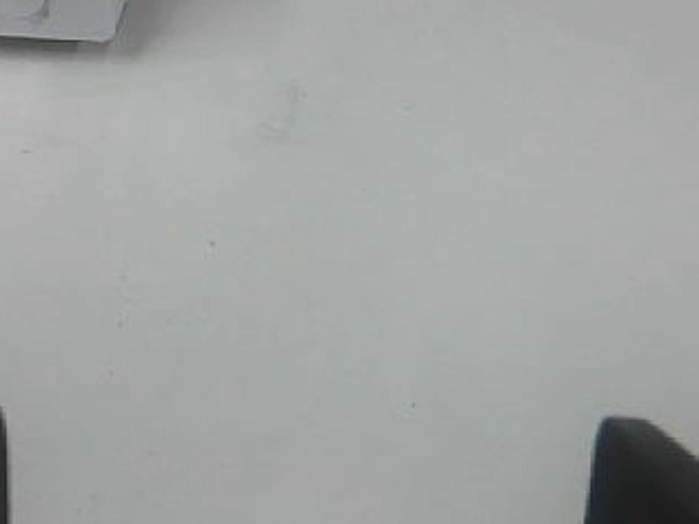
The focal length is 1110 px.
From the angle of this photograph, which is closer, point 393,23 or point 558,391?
point 558,391

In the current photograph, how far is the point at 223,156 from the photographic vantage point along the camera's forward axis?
494 millimetres

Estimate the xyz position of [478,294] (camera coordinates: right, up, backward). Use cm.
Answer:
(5.2, -1.3, -45.1)

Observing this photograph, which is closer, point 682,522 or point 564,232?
point 682,522

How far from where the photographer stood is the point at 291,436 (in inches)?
15.94

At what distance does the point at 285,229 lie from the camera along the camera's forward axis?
0.467 meters

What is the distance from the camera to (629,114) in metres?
0.523

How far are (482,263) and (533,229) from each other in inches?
1.18

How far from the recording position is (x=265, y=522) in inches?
15.10

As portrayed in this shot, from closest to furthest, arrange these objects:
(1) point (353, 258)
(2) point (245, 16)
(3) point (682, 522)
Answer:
(3) point (682, 522) < (1) point (353, 258) < (2) point (245, 16)

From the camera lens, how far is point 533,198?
0.486m

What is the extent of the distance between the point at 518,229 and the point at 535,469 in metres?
0.113

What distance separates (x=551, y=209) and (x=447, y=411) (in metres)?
0.115

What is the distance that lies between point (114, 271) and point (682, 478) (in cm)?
36.4

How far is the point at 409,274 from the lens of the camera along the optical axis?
0.456 meters

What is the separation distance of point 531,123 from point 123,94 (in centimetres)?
19.2

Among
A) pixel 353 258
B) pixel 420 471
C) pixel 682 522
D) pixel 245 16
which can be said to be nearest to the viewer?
pixel 682 522

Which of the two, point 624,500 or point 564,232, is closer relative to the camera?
point 624,500

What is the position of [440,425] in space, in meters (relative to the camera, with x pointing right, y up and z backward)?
(0.033, -0.059, -0.410)

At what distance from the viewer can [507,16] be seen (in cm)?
56.5

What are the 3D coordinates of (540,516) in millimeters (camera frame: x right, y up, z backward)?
(65, -87, -390)

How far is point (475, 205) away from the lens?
1.579 ft

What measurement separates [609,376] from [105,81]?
268 millimetres
